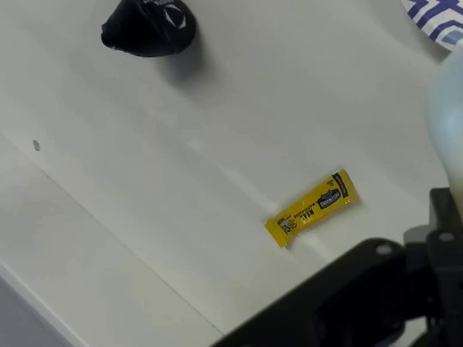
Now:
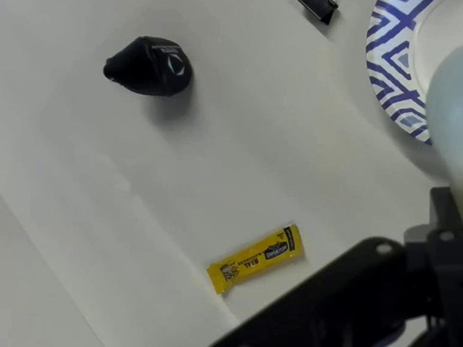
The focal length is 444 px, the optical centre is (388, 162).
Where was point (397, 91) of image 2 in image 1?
[432, 2]
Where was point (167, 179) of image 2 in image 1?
[202, 140]
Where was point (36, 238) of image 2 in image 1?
[97, 214]
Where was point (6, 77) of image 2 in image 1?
[15, 59]
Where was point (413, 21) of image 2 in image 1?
out of view
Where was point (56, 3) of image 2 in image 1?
out of view
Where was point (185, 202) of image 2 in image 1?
[225, 161]
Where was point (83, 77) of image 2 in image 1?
[88, 46]
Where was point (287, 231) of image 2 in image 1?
[336, 177]
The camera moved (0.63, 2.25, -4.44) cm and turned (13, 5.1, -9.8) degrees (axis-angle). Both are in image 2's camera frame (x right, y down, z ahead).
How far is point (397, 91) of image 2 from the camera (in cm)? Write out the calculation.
Match in image 1: (432, 2)
Lens distortion: small
With the camera's turn undone = (432, 2) rotated by (-13, -5.1, 9.8) degrees = (408, 115)
Disparity in y = 115 - 91 = 24 px
Pixels from centre = 115 - 162 = -47 px
Depth = (focal length × move down - pixels from centre × move ahead) / disparity = (444 × 2.25 - (-47) × (-4.44)) / 24 = (999 - 208.68) / 24 = 790.32 / 24 = 32.9 cm
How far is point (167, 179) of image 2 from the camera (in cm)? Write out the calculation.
Match in image 1: (202, 140)
Lens distortion: small
With the camera's turn undone = (202, 140) rotated by (-13, -5.1, 9.8) degrees = (150, 206)
Disparity in y = 206 - 179 = 27 px
Pixels from centre = 206 - 162 = 44 px
Depth = (focal length × move down - pixels from centre × move ahead) / disparity = (444 × 2.25 - 44 × (-4.44)) / 27 = (999 - (-195.36)) / 27 = 1194.36 / 27 = 44.2 cm
